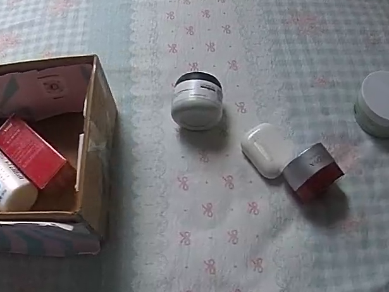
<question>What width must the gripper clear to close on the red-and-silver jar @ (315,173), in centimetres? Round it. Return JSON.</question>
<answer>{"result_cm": 5}</answer>
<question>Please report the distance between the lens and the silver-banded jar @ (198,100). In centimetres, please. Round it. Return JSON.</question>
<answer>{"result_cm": 39}</answer>
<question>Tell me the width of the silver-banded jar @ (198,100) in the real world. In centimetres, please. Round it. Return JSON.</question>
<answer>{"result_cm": 5}</answer>
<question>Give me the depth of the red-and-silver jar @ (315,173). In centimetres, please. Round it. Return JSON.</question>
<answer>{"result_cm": 36}</answer>
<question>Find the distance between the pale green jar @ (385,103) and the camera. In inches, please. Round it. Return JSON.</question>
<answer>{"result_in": 15}</answer>
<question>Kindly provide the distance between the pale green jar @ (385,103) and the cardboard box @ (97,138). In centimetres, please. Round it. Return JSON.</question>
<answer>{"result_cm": 31}</answer>
